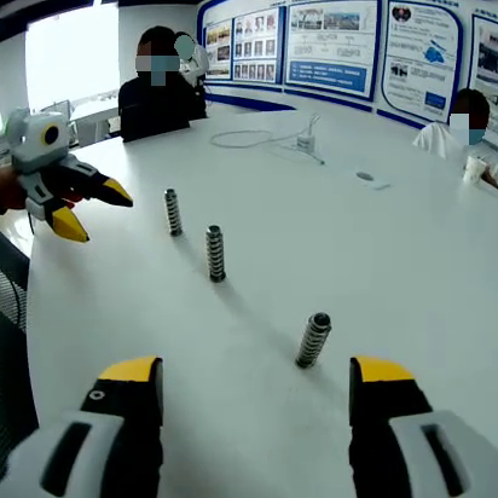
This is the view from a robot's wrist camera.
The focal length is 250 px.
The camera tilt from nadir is 50 deg.
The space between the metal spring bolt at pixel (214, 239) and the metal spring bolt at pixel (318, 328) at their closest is 104mm.
